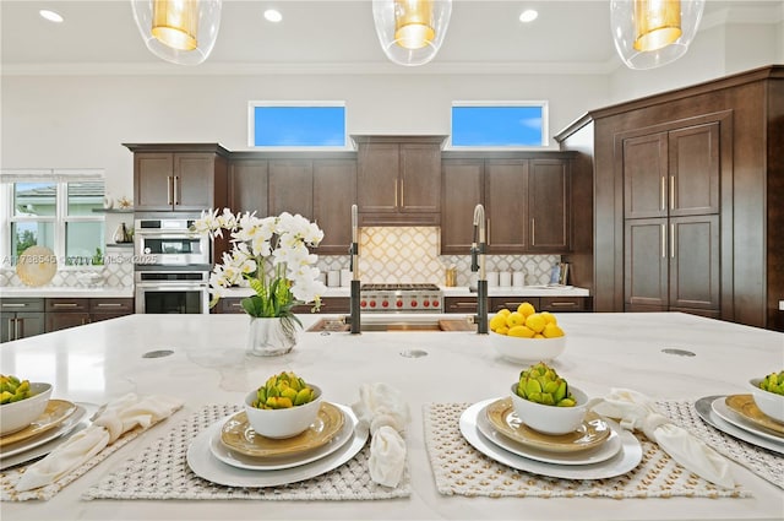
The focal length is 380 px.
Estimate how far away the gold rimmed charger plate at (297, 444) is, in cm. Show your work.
Edges: (220, 439), (343, 424)
True size: about 21.1 cm
Apparent size = sqrt((343 - 220)^2 + (439 - 424)^2) = 124 px
Depth = focal length * true size / apparent size = 380 * 21.1 / 124 = 64.7 cm
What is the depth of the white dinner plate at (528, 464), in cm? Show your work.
Edges: (459, 424), (641, 461)
True size: about 29.6 cm
Apparent size = sqrt((641 - 459)^2 + (461 - 424)^2) = 186 px
Depth = focal length * true size / apparent size = 380 * 29.6 / 186 = 60.5 cm
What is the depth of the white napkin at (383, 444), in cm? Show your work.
Edges: (373, 382), (397, 487)
True size: about 19.4 cm
Apparent size = sqrt((397 - 373)^2 + (487 - 382)^2) = 108 px
Depth = focal length * true size / apparent size = 380 * 19.4 / 108 = 68.3 cm
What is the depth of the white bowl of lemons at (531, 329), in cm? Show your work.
Edges: (488, 332), (565, 332)
True size: about 23.6 cm
Apparent size = 565 - 488 = 77 px
Depth = focal length * true size / apparent size = 380 * 23.6 / 77 = 116.5 cm
